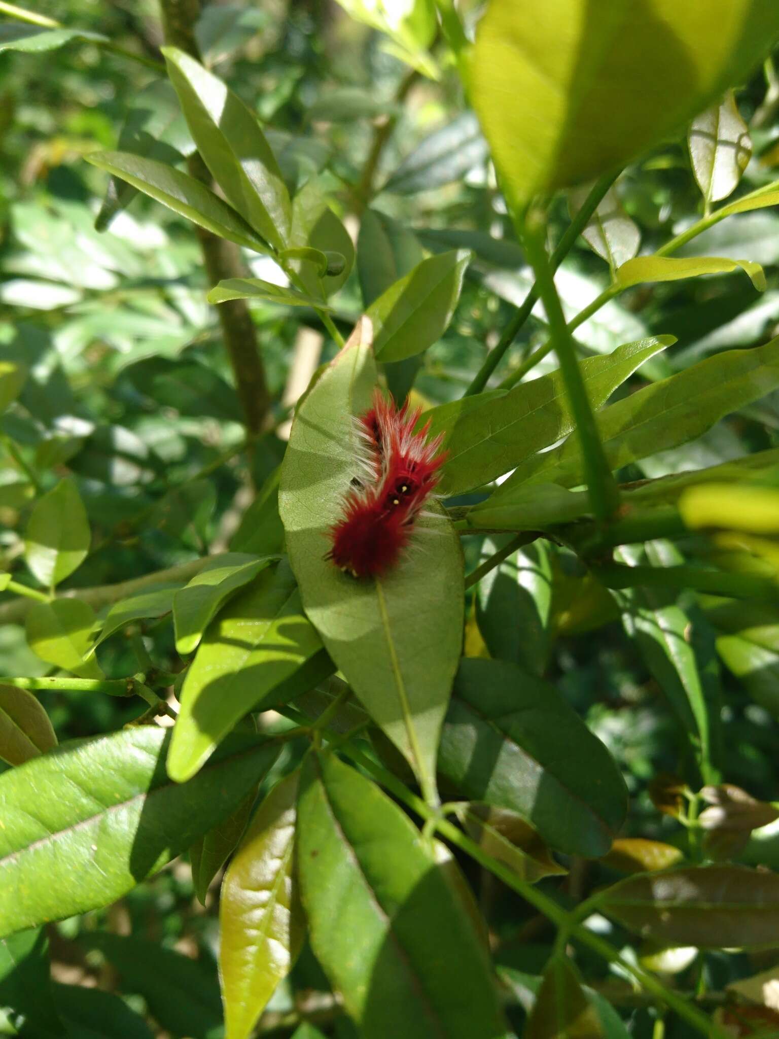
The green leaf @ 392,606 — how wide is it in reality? 30 mm
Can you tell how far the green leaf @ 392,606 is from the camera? 213 mm
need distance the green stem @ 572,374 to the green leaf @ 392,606 57 mm
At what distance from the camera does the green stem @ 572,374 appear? 181 mm
